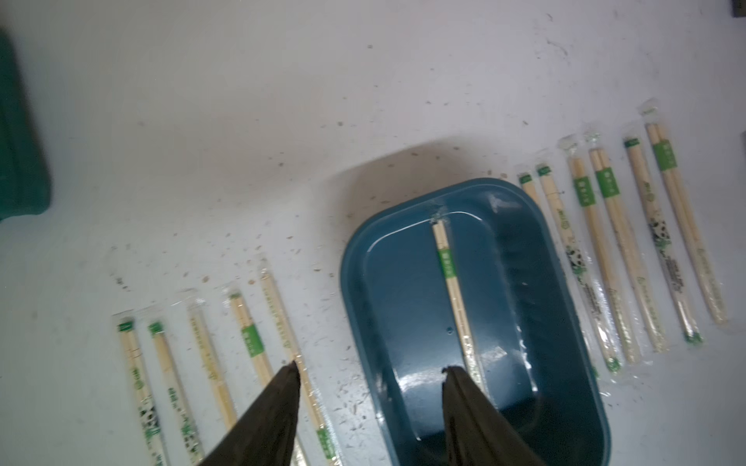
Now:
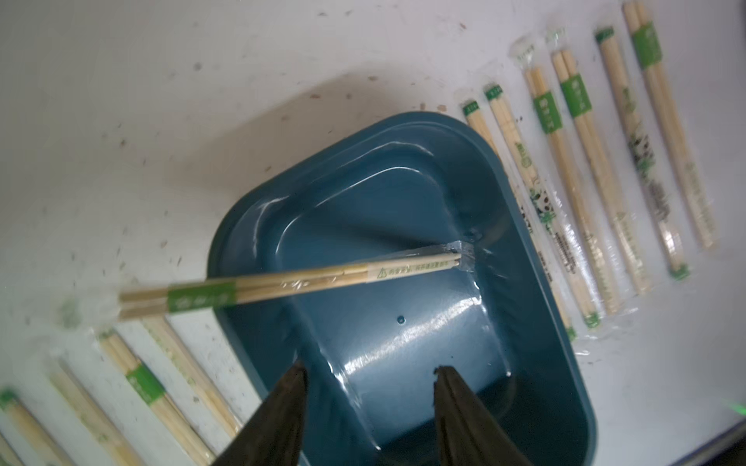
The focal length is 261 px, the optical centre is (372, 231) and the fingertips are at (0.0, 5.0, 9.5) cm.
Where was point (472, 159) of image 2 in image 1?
[523, 215]
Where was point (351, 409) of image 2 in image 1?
[402, 400]
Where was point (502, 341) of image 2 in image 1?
[532, 365]
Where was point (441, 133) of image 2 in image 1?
[502, 194]
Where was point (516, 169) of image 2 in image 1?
[556, 228]
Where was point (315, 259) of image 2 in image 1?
[392, 272]
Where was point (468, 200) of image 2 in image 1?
[518, 245]
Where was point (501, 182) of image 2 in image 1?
[545, 235]
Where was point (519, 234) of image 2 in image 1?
[556, 275]
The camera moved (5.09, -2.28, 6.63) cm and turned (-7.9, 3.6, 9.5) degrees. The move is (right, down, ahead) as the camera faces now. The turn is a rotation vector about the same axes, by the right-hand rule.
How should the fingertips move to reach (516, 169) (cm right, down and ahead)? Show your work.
Same point in image 1: (556, 228)
Lens distortion: small
Without the rotation = (556, 228) rotated by (7.9, -3.6, -9.5) degrees = (530, 164)
Parallax in x = 530 − 516 = 14 px
Pixels from centre = 530 − 372 = 158 px
Depth = (focal length × move right − pixels from centre × move ahead) ÷ parallax = (261 × 5.09 − 158 × 6.63) ÷ 14 = (1328.49 − 1047.54) ÷ 14 = 280.95 ÷ 14 = 20.1 cm
Right of the camera ≈ 11.2 cm
Down from the camera ≈ -4.4 cm
Offset = (right, down, depth) − fingertips = (11.2, -4.4, 20.1) − (0.0, 5.0, 9.5) = (11.2, -9.4, 10.6) cm
Between the fingers? no
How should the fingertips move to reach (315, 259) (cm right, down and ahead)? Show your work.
Same point in image 1: (392, 272)
Lens distortion: small
Without the rotation = (392, 272) rotated by (7.9, -3.6, -9.5) degrees = (379, 233)
Parallax in x = 379 − 315 = 64 px
Pixels from centre = 379 − 372 = 7 px
Depth = (focal length × move right − pixels from centre × move ahead) ÷ parallax = (261 × 5.09 − 7 × 6.63) ÷ 64 = (1328.49 − 46.41) ÷ 64 = 1282.08 ÷ 64 = 20.0 cm
Right of the camera ≈ -4.3 cm
Down from the camera ≈ 2.0 cm
Offset = (right, down, depth) − fingertips = (-4.3, 2.0, 20.0) − (0.0, 5.0, 9.5) = (-4.3, -3.0, 10.5) cm
Between the fingers? no
